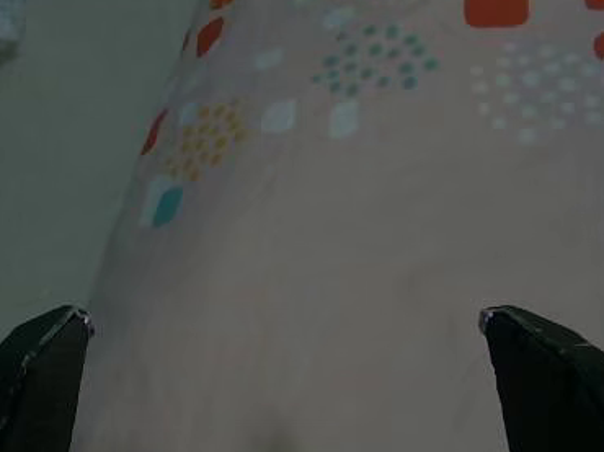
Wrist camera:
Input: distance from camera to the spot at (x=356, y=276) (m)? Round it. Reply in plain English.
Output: The depth of the spot at (x=356, y=276) is 0.28 m.
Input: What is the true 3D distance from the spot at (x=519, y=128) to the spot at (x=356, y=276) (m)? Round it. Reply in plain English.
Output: The spot at (x=519, y=128) and the spot at (x=356, y=276) sit about 0.10 m from each other.
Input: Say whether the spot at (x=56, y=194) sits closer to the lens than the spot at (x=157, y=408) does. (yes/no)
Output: No.
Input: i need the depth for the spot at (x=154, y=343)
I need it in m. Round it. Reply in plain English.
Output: The depth at the spot at (x=154, y=343) is 0.29 m.
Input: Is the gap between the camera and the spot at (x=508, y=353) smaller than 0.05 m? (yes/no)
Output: No.
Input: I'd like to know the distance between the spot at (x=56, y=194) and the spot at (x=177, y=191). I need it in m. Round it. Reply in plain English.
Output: The spot at (x=56, y=194) and the spot at (x=177, y=191) are 0.27 m apart.
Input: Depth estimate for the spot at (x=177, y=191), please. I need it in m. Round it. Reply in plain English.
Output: The estimated depth of the spot at (x=177, y=191) from the camera is 0.36 m.
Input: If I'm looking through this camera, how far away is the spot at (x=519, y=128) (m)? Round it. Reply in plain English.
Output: The spot at (x=519, y=128) has a depth from the camera of 0.31 m.
